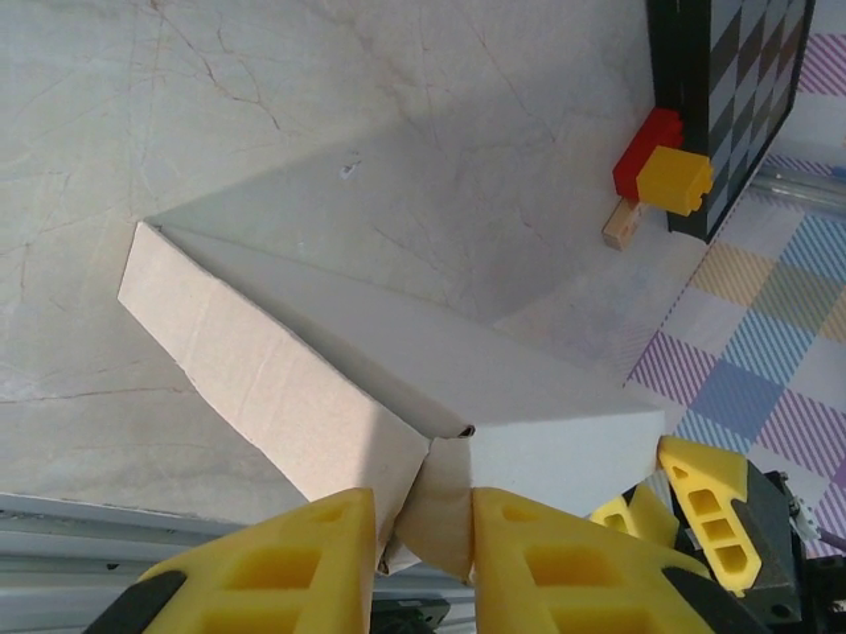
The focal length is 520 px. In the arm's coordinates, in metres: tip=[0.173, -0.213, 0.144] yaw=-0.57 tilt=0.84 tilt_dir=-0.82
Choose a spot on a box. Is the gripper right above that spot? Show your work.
Box: pixel (397, 383)
Where the gripper would land: (381, 483)
Gap right in the picture ≈ 0.016 m
Gap up in the picture ≈ 0.007 m
Picture right, in the arm's axes = (cos(yaw), sin(yaw)) = (cos(-0.57), sin(-0.57)) = (0.842, -0.540)
Picture up, in the arm's axes = (-sin(yaw), cos(yaw)) = (0.540, 0.842)
Move = gap right × picture right + gap up × picture up = 0.016 × (0.842, -0.540) + 0.007 × (0.540, 0.842) = (0.017, -0.003) m
New position = tip + move = (0.173, -0.213) + (0.017, -0.003) = (0.190, -0.216) m
Distance to move = √(0.017² + (-0.003)²) = 0.017 m
Lined up (within 0.02 m)? 0.017 < 0.02, so yes
